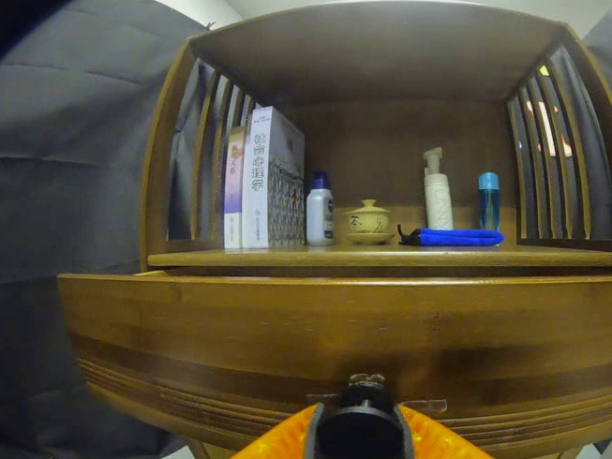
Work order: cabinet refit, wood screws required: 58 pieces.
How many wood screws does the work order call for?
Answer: 58 pieces
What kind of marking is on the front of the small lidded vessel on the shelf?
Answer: It has dark Chinese-style characters on its pale yellowish surface.
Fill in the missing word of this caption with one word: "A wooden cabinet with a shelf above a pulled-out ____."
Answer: Drawer
Distance, the spot at (320, 167) to the spot at (594, 235)? [meters]
Answer: 0.526
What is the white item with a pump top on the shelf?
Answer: A pump bottle
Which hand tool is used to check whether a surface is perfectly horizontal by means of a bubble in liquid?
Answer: A spirit level
